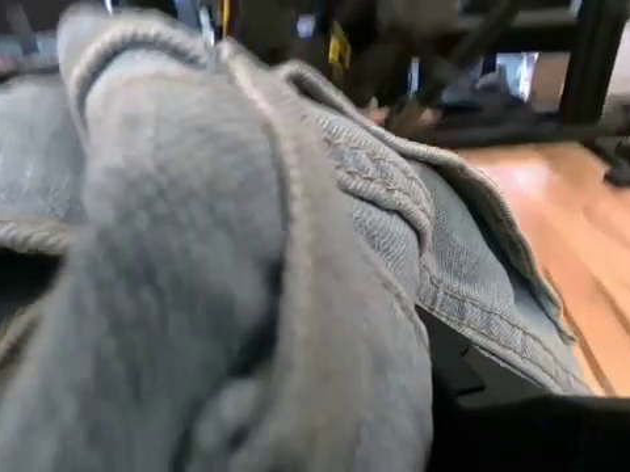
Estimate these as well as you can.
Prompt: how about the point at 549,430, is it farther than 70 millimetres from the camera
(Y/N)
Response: N.

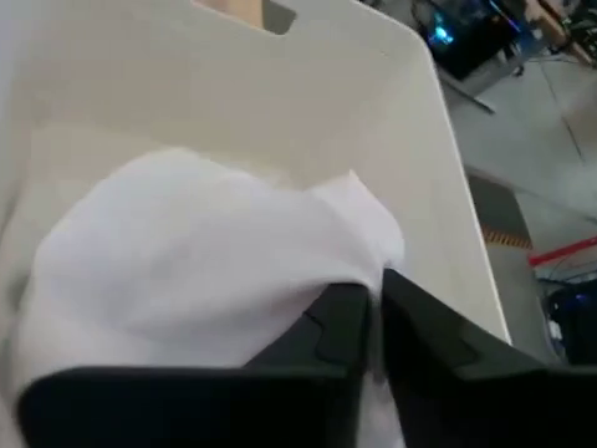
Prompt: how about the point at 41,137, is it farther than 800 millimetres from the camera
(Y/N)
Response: N.

